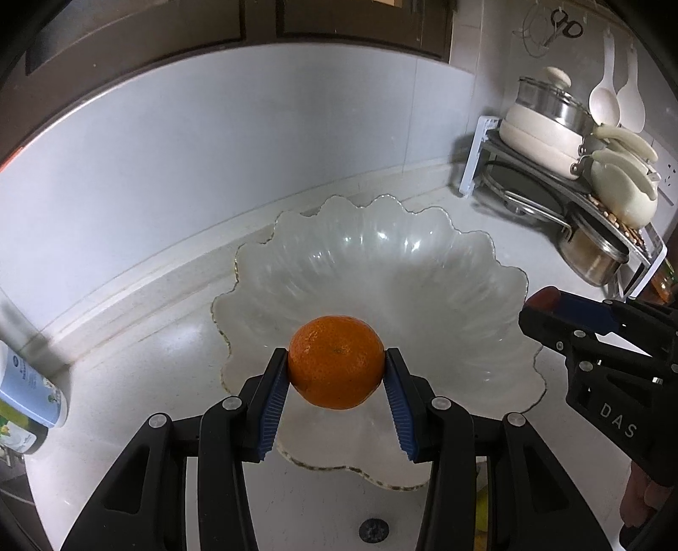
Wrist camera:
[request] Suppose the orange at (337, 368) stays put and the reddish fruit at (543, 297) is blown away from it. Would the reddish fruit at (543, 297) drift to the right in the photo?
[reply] yes
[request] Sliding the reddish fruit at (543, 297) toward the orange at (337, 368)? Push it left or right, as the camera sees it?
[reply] left
